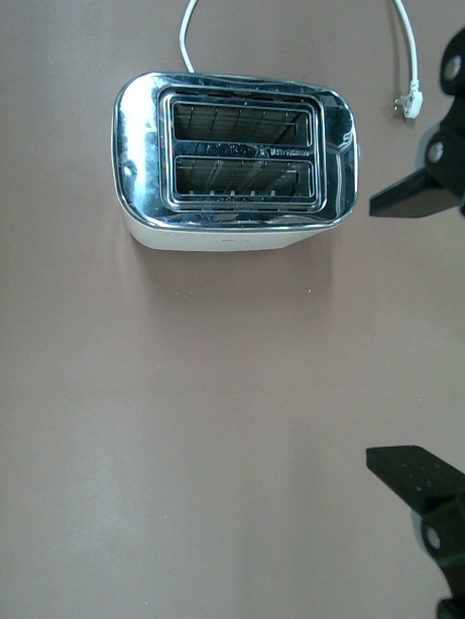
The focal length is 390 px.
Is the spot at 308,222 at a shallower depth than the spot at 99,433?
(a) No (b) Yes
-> b
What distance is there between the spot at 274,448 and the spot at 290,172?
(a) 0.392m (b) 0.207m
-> a
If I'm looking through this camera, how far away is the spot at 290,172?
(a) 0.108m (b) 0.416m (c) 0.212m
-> b
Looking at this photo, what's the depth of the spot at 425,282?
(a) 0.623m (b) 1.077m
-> a
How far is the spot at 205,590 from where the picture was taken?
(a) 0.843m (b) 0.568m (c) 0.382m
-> b
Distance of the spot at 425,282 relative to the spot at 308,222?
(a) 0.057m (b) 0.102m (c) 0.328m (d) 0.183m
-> c
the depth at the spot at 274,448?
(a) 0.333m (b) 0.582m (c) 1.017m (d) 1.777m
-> b
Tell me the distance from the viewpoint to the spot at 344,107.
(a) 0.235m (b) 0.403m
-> b
